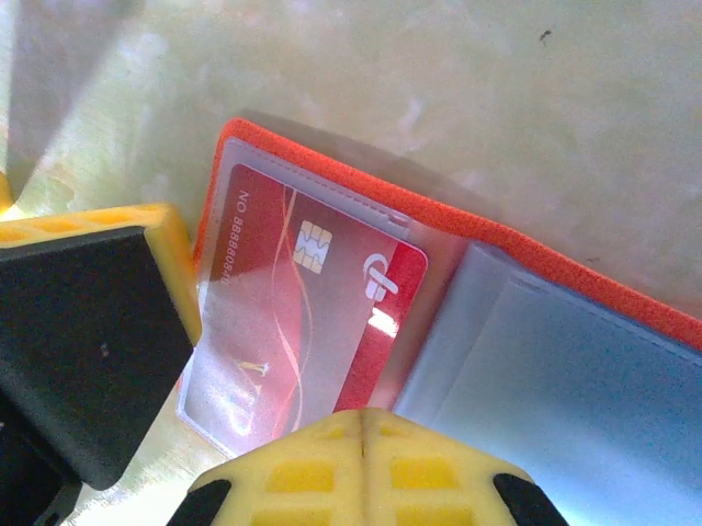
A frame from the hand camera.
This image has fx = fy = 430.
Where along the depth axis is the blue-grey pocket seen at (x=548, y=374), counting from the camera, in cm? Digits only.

9.1

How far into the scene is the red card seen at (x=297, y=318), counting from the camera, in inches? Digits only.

4.5

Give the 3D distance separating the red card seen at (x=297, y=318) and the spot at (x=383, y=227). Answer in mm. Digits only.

36

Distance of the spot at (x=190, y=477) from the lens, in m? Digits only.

0.163

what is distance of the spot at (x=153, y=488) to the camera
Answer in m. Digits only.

0.177

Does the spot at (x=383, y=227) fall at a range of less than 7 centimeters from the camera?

no

